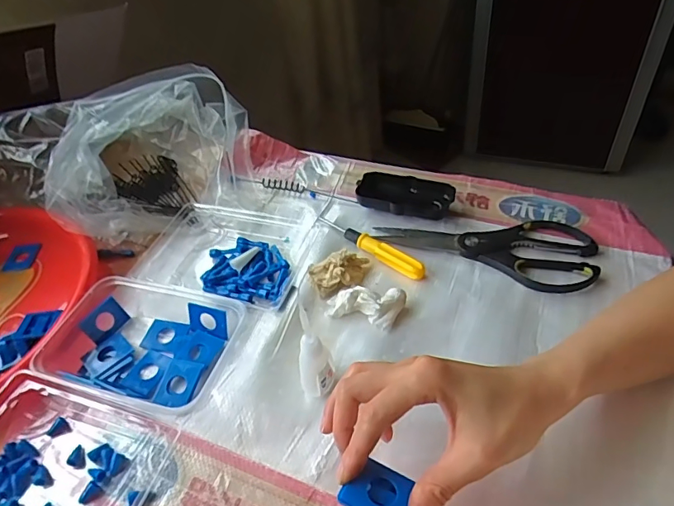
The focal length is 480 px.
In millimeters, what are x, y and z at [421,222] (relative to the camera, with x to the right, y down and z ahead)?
(95, -34, 535)

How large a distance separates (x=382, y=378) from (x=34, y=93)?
2.231 ft

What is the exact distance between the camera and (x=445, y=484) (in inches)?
10.76

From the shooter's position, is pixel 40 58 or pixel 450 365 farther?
pixel 40 58

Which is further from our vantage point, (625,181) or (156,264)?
(625,181)

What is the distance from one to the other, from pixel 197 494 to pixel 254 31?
136.3 centimetres

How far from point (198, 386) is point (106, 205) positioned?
10.01 inches

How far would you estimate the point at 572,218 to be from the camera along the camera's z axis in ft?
1.755

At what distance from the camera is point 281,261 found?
51.3 cm

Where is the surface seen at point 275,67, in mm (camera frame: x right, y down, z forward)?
(-201, -605, 1556)

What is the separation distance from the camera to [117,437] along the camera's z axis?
39.4 cm

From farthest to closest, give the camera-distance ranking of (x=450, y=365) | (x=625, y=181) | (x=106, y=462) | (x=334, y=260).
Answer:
(x=625, y=181) → (x=334, y=260) → (x=106, y=462) → (x=450, y=365)

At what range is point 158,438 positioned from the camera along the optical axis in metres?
0.386

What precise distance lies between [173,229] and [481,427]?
41.1 cm

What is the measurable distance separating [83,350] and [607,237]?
21.25 inches

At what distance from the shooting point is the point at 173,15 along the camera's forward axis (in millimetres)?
1275

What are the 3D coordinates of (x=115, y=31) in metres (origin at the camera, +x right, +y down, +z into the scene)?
(-0.325, -0.325, 0.700)

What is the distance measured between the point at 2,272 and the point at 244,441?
0.383m

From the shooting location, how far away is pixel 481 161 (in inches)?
75.83

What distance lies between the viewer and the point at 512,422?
0.286m

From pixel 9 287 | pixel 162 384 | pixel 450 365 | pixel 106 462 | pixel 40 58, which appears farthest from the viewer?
pixel 40 58

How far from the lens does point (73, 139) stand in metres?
0.540

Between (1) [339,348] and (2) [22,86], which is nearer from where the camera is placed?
(1) [339,348]
